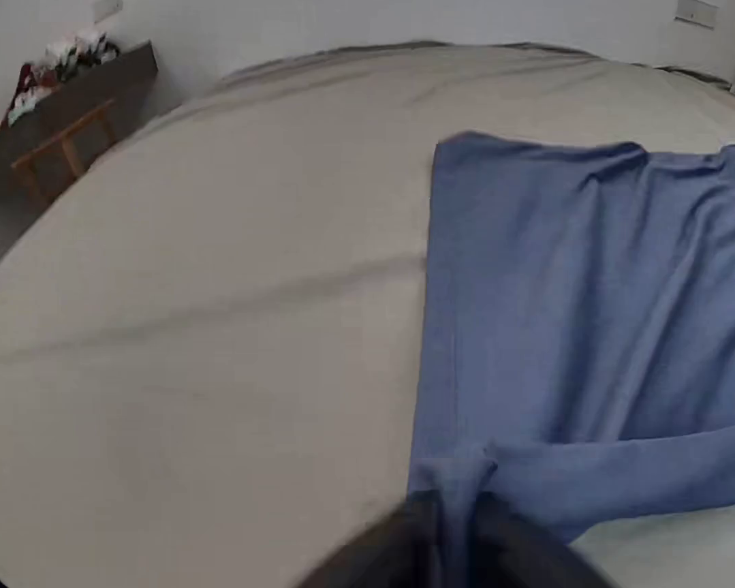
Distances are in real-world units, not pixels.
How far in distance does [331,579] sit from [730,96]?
4.881ft

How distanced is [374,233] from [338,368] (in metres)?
0.148

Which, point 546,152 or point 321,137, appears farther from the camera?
point 321,137

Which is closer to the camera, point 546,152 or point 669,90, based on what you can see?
point 546,152

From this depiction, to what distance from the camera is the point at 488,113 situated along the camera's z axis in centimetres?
56.3

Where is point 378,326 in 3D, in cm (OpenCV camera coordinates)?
(0.7, 2.2, 27.2)

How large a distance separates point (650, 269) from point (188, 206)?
0.526 metres

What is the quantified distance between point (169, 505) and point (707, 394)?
34.8cm

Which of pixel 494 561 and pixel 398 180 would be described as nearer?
pixel 494 561

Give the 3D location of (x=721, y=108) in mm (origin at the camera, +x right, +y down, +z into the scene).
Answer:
(856, -517, 627)

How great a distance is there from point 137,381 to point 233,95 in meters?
0.883

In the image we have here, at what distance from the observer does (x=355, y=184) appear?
432 mm

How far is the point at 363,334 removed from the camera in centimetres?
26.9

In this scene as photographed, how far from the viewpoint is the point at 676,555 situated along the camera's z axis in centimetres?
11.9

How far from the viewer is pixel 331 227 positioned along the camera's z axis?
37.4cm

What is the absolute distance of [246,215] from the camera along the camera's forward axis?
0.424 metres

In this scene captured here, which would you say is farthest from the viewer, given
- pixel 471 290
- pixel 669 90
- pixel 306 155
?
pixel 669 90

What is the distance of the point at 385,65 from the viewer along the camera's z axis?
3.004 feet

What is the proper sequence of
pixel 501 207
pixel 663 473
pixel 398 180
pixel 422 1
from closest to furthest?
pixel 663 473, pixel 501 207, pixel 398 180, pixel 422 1

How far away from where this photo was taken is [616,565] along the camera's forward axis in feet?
0.419

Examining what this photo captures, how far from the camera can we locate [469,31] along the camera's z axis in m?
1.092

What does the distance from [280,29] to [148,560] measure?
1.501 m

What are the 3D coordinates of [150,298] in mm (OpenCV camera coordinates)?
(-216, 1, 351)
